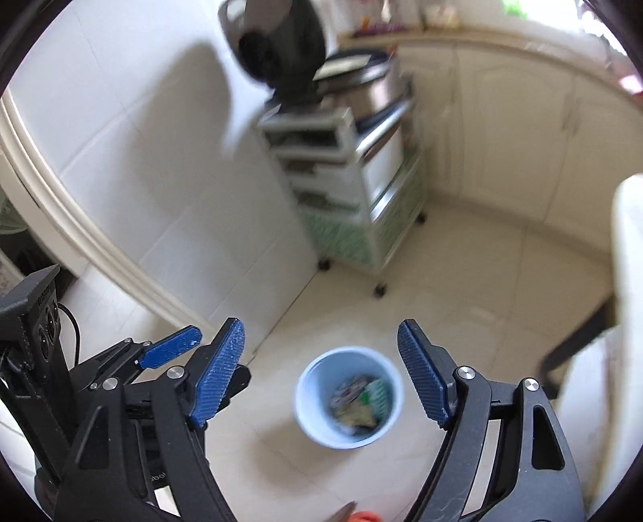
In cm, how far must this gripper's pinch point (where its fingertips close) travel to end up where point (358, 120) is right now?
54.1

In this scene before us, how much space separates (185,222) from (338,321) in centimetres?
63.8

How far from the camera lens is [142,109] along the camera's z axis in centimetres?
38.7

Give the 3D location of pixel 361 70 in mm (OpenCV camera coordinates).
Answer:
(93, -426, 431)

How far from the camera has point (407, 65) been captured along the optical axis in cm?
64.3

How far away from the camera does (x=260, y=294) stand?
2.958 feet

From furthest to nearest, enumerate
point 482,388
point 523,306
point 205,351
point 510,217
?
point 510,217 > point 523,306 > point 205,351 > point 482,388

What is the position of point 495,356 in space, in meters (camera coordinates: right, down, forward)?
(0.586, 0.314, 0.635)

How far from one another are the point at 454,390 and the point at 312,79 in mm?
581

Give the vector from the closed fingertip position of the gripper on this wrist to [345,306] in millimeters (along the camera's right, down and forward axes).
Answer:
(99, 135, 831)

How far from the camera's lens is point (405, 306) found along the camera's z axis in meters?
0.874

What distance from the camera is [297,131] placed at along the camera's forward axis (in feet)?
1.897

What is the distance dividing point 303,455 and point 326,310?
56.5 cm

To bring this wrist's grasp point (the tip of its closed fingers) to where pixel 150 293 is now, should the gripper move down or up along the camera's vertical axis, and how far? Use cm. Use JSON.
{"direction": "down", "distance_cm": 4.9}

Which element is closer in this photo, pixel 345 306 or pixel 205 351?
pixel 205 351

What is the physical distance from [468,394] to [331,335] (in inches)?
34.17

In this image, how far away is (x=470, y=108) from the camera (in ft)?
2.063

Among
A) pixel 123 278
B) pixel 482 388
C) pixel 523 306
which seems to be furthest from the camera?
pixel 523 306

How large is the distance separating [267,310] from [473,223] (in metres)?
0.980

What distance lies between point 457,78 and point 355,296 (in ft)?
2.997

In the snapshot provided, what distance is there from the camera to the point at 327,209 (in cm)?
75.9

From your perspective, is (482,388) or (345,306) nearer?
(482,388)

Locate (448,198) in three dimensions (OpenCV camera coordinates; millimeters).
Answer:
(597, -295, 1019)

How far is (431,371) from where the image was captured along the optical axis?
0.080 m

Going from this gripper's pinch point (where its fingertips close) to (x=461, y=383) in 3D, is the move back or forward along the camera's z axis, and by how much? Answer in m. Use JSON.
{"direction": "back", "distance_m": 0.058}

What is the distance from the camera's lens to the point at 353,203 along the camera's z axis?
666 millimetres
